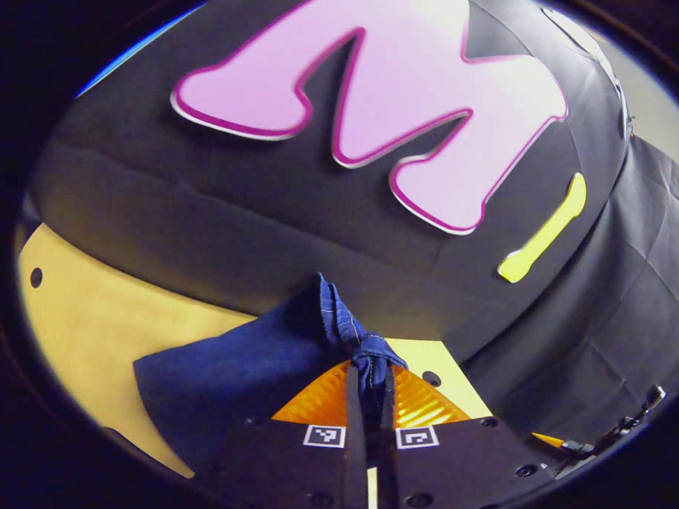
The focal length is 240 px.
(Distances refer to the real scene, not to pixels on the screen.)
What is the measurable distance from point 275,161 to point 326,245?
10.8 centimetres

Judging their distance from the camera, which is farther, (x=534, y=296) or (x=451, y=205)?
(x=534, y=296)

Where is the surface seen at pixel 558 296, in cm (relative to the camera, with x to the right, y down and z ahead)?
(50.6, 11.5, 37.5)

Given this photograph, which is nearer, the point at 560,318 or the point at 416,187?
the point at 416,187

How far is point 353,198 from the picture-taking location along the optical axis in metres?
0.214

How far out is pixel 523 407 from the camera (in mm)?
391

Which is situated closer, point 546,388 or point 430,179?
point 430,179

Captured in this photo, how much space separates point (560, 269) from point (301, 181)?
1.848 ft

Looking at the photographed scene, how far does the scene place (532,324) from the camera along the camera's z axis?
0.415 meters

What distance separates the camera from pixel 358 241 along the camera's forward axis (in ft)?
0.812

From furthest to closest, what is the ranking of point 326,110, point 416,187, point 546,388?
point 546,388 > point 416,187 > point 326,110

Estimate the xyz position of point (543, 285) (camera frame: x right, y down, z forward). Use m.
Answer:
(0.453, 0.081, 0.385)

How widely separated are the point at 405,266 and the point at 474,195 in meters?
0.128

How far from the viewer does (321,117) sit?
0.157m

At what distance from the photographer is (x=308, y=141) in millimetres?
171

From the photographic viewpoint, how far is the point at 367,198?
21.6 cm

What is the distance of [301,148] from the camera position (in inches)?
6.90

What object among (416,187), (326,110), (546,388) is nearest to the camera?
(326,110)

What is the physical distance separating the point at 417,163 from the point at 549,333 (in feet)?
1.913

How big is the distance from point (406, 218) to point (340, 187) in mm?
80

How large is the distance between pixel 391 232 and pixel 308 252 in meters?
0.091

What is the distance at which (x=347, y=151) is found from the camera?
0.583 ft

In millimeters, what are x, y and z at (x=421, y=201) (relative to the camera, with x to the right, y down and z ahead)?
(81, -61, 223)
